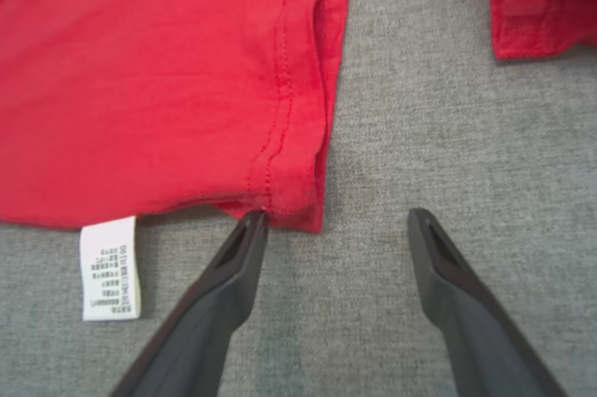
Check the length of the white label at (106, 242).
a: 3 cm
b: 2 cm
a
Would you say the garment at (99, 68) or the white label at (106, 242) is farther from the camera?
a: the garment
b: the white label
a
